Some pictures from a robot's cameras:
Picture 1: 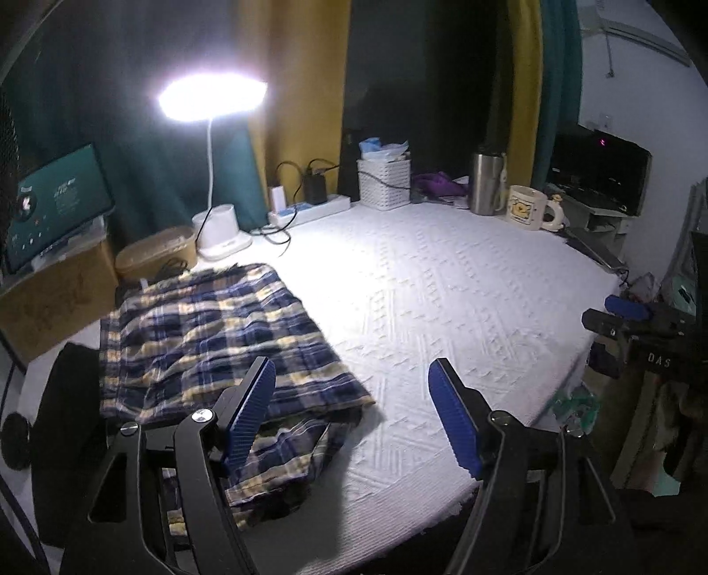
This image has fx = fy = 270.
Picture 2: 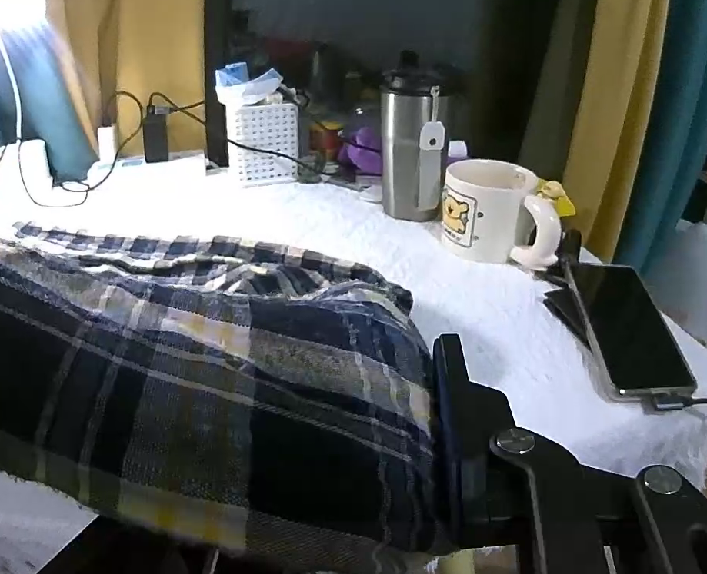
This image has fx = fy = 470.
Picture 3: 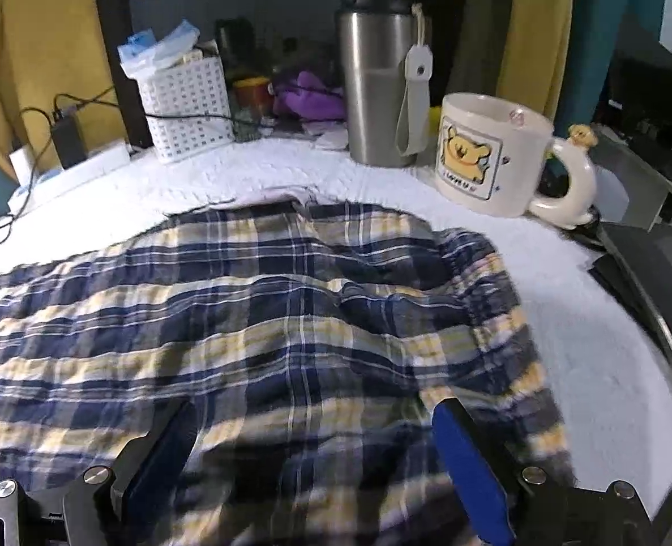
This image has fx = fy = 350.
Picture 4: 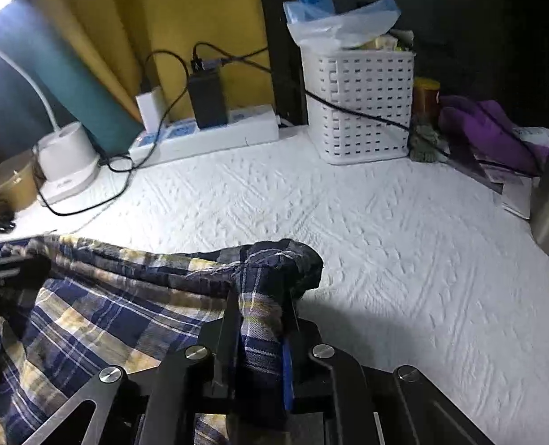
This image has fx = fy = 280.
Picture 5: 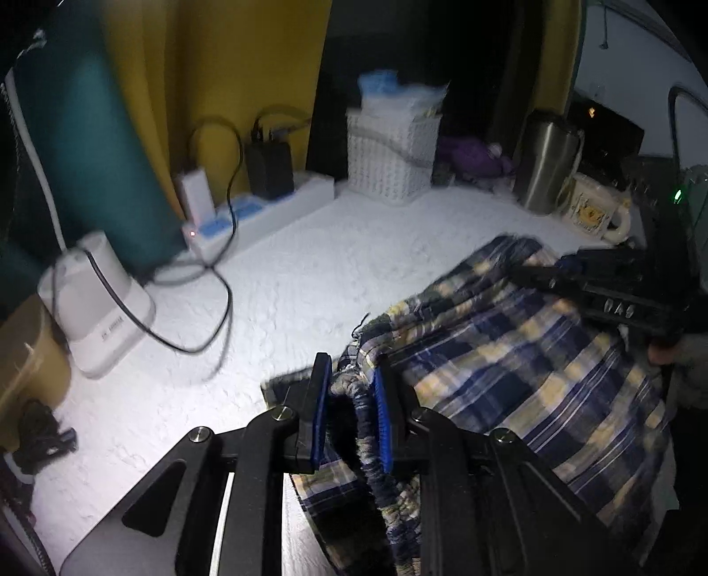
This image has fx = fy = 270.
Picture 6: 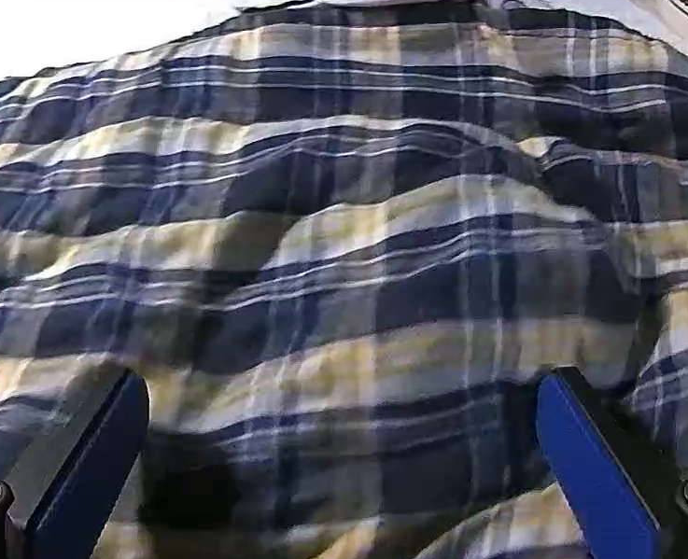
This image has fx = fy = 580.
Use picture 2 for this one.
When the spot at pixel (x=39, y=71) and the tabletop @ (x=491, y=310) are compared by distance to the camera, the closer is the tabletop @ (x=491, y=310).
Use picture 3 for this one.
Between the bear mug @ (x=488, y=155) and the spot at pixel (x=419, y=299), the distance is 15.6 cm.
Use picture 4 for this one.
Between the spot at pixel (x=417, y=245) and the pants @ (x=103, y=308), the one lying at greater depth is the spot at pixel (x=417, y=245).
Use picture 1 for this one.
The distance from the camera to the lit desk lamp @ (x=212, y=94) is 26.5 cm.
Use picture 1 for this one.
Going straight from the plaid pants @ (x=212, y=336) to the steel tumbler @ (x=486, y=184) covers 60.1 cm.
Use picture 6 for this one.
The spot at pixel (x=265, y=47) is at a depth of 18.3 cm.
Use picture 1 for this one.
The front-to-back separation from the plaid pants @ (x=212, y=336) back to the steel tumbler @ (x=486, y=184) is 28.8 cm.
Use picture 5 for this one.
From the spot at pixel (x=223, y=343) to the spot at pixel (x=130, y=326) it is 9.4 cm.
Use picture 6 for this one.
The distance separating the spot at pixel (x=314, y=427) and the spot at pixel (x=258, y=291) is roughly 4.0 cm.
